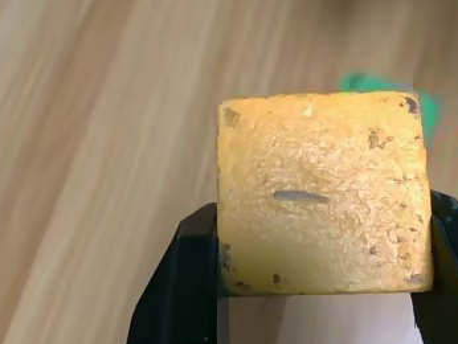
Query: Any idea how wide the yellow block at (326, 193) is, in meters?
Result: 0.044m.
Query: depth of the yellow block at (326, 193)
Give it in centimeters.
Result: 10.8cm.
